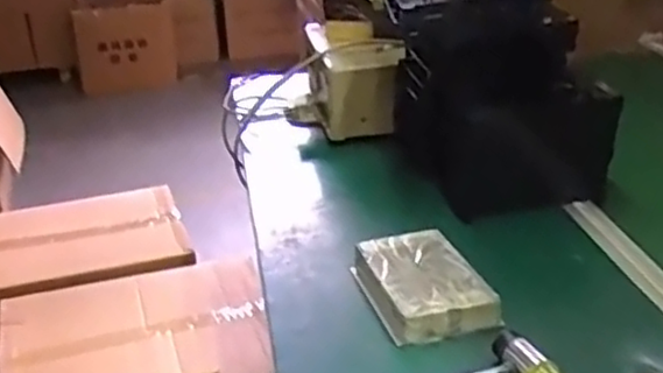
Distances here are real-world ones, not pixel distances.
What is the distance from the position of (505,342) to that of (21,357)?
3.217 ft

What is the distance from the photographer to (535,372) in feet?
2.314

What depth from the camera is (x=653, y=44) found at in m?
1.644

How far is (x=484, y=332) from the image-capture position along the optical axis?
2.611ft

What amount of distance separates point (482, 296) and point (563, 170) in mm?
300

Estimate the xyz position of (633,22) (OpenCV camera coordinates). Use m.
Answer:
(0.616, -0.333, 1.716)

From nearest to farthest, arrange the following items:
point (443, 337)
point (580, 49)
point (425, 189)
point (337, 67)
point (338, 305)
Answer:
1. point (443, 337)
2. point (338, 305)
3. point (425, 189)
4. point (337, 67)
5. point (580, 49)

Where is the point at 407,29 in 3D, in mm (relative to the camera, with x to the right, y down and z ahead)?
(97, -203, 1068)

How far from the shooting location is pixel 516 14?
107.0 cm

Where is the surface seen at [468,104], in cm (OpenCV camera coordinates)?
(18.4, -10.9, 110.4)

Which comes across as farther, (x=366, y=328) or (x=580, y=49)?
(x=580, y=49)

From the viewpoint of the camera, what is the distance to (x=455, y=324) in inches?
31.48

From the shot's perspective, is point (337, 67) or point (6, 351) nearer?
point (337, 67)

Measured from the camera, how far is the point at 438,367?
30.80 inches

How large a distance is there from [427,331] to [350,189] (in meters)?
0.473

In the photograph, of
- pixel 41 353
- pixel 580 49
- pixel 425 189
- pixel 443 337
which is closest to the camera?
pixel 443 337

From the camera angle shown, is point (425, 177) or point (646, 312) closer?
point (646, 312)

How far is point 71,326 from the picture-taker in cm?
146.1

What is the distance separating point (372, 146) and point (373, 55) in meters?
0.143

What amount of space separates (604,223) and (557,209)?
0.195 ft

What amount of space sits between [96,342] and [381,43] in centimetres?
74.1

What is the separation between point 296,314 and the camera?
868 mm

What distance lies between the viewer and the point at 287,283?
3.007 ft
